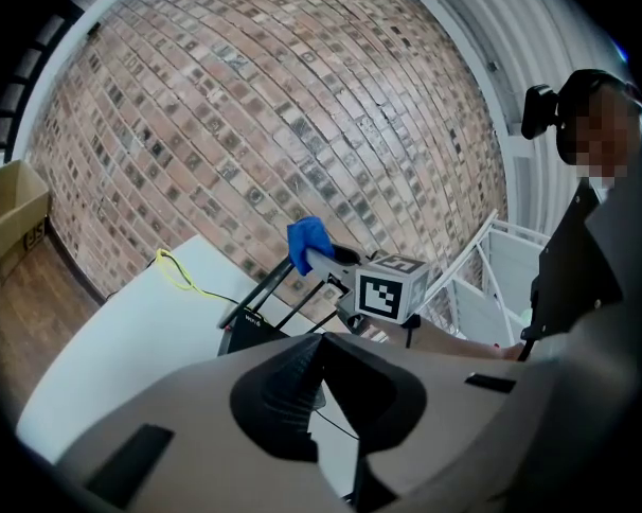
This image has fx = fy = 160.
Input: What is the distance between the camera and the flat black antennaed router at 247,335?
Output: 28.7 cm.
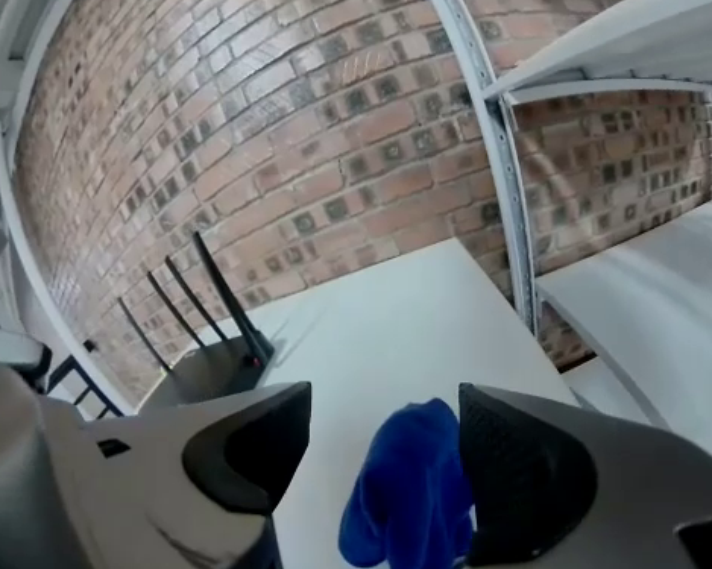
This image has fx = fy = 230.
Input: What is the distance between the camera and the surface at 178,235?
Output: 57.0 cm.
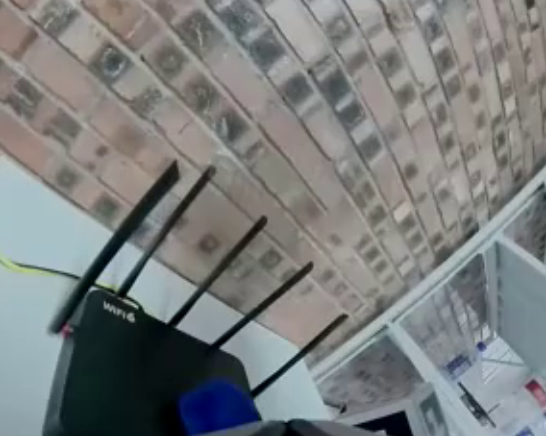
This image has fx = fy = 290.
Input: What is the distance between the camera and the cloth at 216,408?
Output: 24.0 cm.
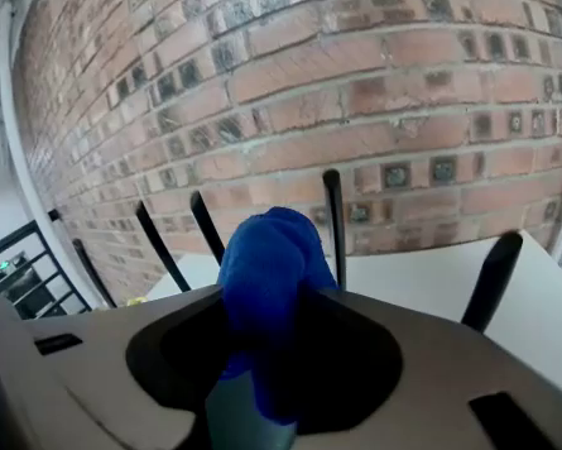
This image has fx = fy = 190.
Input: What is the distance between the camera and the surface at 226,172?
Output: 34.1 cm.
